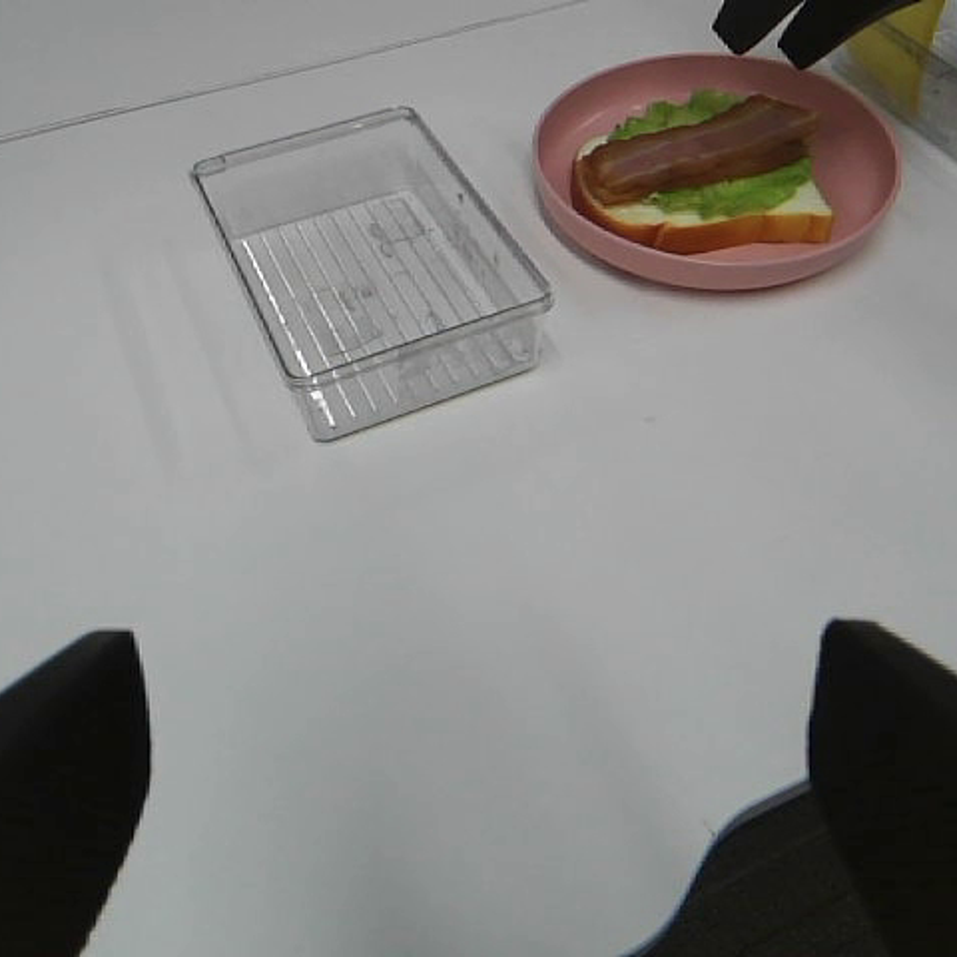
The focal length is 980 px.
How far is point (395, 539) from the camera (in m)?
0.433
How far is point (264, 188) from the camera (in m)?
0.567
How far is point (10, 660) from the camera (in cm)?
40.0
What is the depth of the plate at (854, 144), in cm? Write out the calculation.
Real size ≈ 20.3 cm
Edges: (535, 171), (900, 171)
Apparent size = 900 − 535 = 365 px
Depth = focal length × real size ÷ apparent size = 980 × 20.3 ÷ 365 = 54.5 cm
